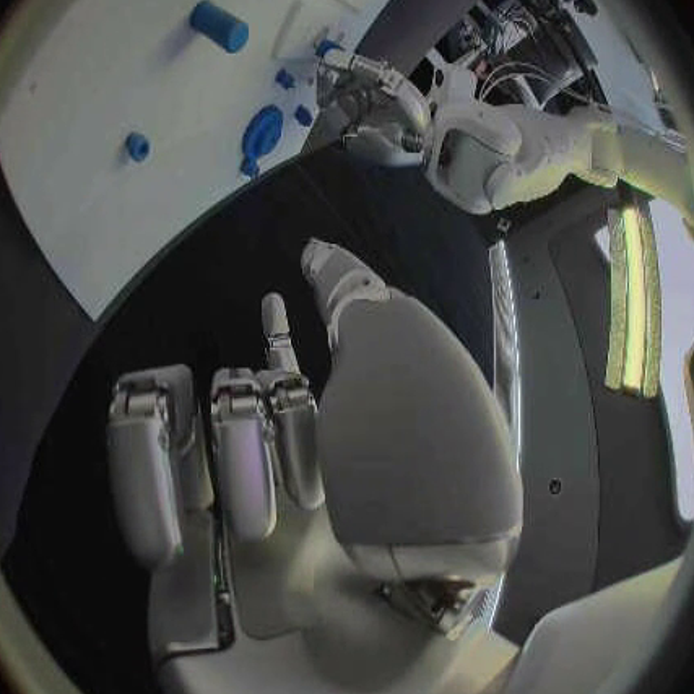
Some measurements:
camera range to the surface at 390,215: 1.1 metres.
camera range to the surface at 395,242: 1.1 metres.
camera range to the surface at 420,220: 1.4 metres.
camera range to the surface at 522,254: 2.0 metres.
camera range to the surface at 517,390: 1.4 metres.
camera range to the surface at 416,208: 1.4 metres.
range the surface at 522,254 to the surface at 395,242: 2.0 metres.
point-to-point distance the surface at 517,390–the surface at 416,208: 1.3 metres.
